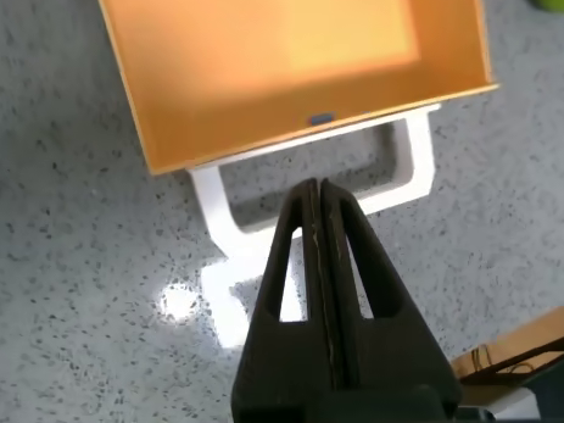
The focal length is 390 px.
Measured from the camera, the farther of the spot at 433,137 and the spot at 296,33 is the spot at 433,137.
Measured from the camera, the farther of the spot at 524,406 and the handle near 408,176 is the spot at 524,406.
The scene depth at the spot at 506,326 is 33 centimetres.
Between the spot at 122,323 and the spot at 559,45, the lens is nearest to the spot at 122,323.
The 3D distance between the handle near 408,176 and the spot at 433,137 comes to 6 centimetres.
The spot at 558,168 has a depth from the camera of 33 centimetres.
Straight-line distance, the spot at 296,33 to the spot at 559,45: 23 centimetres.
